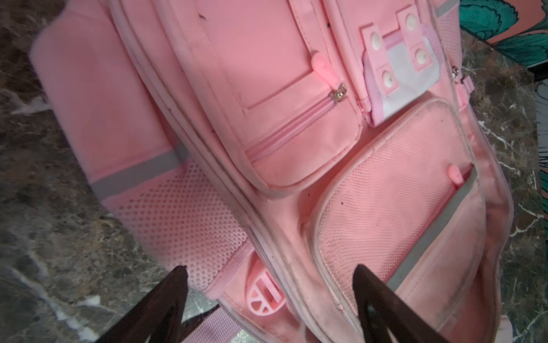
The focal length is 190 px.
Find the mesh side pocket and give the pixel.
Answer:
(183, 213)

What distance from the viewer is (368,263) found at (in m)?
0.152

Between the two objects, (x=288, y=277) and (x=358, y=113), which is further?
(x=358, y=113)

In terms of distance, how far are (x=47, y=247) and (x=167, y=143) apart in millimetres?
104

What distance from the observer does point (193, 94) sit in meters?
0.112

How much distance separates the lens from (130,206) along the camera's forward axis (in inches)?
3.95

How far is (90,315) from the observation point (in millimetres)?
128

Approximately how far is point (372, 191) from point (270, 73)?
11.9 centimetres

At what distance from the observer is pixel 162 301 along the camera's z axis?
74 mm

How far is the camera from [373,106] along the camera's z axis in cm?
16.9

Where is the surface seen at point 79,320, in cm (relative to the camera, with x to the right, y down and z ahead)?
(-12.3, 9.5, 12.6)

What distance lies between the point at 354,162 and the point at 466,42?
1.259 feet

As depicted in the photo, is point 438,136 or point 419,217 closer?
point 419,217

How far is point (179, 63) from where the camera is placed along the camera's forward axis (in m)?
0.110

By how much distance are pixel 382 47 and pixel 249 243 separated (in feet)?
0.641

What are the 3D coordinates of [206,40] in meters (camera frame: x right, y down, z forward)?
(-0.037, -0.070, 0.116)

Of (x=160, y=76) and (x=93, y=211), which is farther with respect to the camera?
(x=93, y=211)

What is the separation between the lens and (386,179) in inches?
6.49
